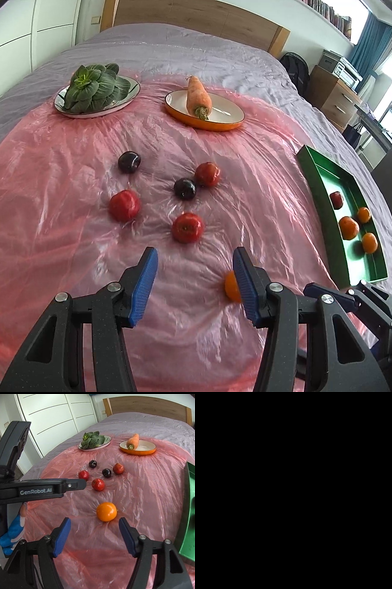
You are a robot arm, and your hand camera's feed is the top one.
Operator: Compare the depth of the orange-rimmed plate at column 213, row 125 and the pink plastic sheet at column 41, row 187; which is closer to the camera?
1: the pink plastic sheet
2: the orange-rimmed plate
Robot: 1
Operator: Can you tell how far the carrot at column 199, row 93 is from the camera?
1: 0.08 m
2: 0.64 m
3: 0.32 m
4: 0.16 m
Robot: 3
Operator: Guess how far the point at column 191, row 216 is from the lens.
1: 0.18 m
2: 0.88 m
3: 0.08 m
4: 0.40 m
Robot: 1
Operator: Along the viewing direction, how far away is the point at column 42, row 233?
1: 0.07 m
2: 0.25 m
3: 0.14 m
4: 0.47 m
Robot: 3
Operator: So how far away from us is the point at column 228, row 340 in this picture?
1: 0.13 m
2: 0.07 m
3: 0.04 m
4: 0.02 m
Robot: 1
Operator: Where along the depth axis is the point at column 132, row 258, counting from the camera?
1: 0.04 m
2: 0.16 m
3: 0.08 m
Robot: 2
Operator: Which would the camera see as farther away: the point at column 83, row 198 or the point at column 275, row 101?
1: the point at column 83, row 198
2: the point at column 275, row 101
Robot: 2
